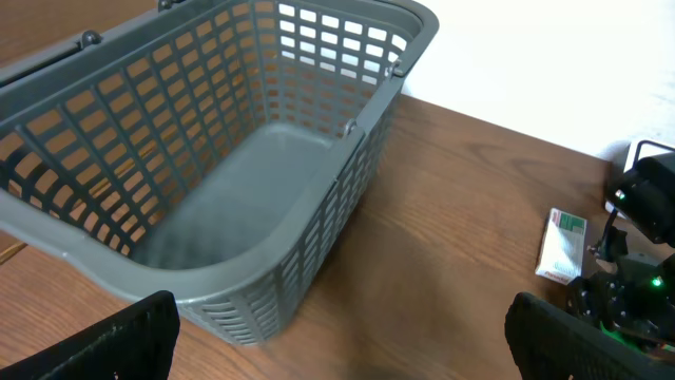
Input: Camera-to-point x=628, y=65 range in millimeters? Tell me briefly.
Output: Somewhere near 543 millimetres.
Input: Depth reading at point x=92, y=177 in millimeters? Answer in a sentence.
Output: Point x=92, y=177 sits about 363 millimetres away.
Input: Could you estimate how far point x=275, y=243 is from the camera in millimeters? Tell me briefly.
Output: 191 millimetres or so.
